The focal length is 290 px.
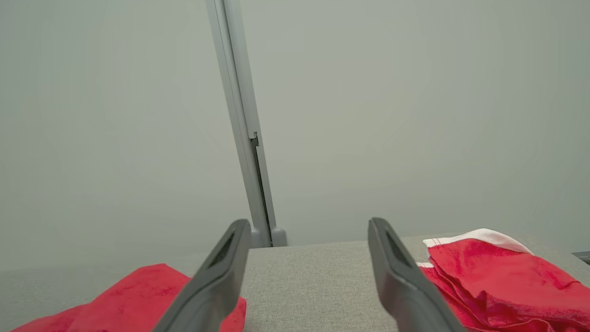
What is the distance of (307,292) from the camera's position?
32.7 centimetres

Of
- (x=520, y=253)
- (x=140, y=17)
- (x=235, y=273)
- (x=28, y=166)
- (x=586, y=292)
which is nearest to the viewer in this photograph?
(x=235, y=273)

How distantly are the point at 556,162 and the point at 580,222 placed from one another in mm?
202

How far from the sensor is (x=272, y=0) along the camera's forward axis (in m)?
0.650

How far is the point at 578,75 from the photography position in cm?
63.4

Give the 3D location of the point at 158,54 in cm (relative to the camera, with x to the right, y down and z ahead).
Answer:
(-31.1, -25.2, 69.7)

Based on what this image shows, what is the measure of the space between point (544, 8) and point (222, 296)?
0.844 meters

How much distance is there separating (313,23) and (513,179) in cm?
60.9

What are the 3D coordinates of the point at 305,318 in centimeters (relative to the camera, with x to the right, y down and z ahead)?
(1.0, 15.8, 28.6)

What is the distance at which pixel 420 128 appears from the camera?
27.18 inches

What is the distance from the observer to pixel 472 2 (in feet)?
2.037

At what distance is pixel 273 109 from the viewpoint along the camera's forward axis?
704 millimetres

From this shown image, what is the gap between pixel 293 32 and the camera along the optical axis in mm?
663

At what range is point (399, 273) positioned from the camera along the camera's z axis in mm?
76

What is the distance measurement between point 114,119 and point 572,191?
3.829ft

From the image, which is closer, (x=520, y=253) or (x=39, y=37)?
(x=520, y=253)

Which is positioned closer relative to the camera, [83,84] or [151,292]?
[151,292]

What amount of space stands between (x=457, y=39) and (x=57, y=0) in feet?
2.896

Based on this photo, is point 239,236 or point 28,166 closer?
point 239,236

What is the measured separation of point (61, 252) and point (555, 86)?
137.7 cm

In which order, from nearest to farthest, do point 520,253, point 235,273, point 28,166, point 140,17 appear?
point 235,273 < point 520,253 < point 140,17 < point 28,166

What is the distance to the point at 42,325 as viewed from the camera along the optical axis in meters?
0.242

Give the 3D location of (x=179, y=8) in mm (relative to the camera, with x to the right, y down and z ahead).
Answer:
(-250, -339, 671)
